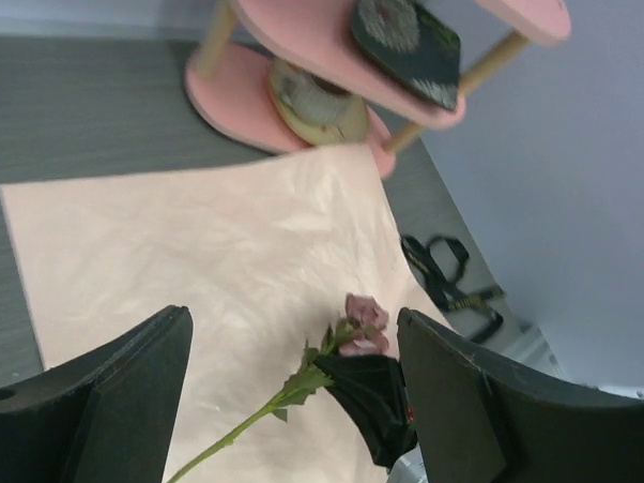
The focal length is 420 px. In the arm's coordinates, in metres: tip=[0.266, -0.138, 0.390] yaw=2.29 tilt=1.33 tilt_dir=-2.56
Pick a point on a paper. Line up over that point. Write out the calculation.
Paper: pixel (173, 246)
Where the gripper would land: (127, 400)
Offset right in the picture ≈ 0.027 m
Offset up in the picture ≈ 0.189 m
Picture right, in the arm's axes = (cos(yaw), sin(yaw)) = (cos(2.29), sin(2.29)) = (-0.659, 0.752)
Picture up, in the arm's axes = (-sin(yaw), cos(yaw)) = (-0.752, -0.659)
Move = offset right * picture right + offset up * picture up = 0.027 * (-0.659, 0.752) + 0.189 * (-0.752, -0.659) = (-0.160, -0.104) m
Target = tip + move = (0.266, -0.138) + (-0.160, -0.104) = (0.106, -0.242) m
Length of the move = sqrt((-0.160)^2 + (-0.104)^2) = 0.191 m
Lined up already (within 0.02 m)? 0.191 >= 0.02, so no
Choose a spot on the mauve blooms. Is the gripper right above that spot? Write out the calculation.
Mauve blooms: pixel (364, 313)
Where the gripper would land: (127, 400)
Offset right in the picture ≈ 0.237 m
Offset up in the picture ≈ 0.102 m
Picture right, in the arm's axes = (cos(yaw), sin(yaw)) = (cos(2.29), sin(2.29)) = (-0.659, 0.752)
Picture up, in the arm's axes = (-sin(yaw), cos(yaw)) = (-0.752, -0.659)
Move = offset right * picture right + offset up * picture up = 0.237 * (-0.659, 0.752) + 0.102 * (-0.752, -0.659) = (-0.233, 0.111) m
Target = tip + move = (0.266, -0.138) + (-0.233, 0.111) = (0.033, -0.027) m
Length of the move = sqrt((-0.233)^2 + 0.111^2) = 0.258 m
Lined up (within 0.02 m)? 0.258 >= 0.02, so no
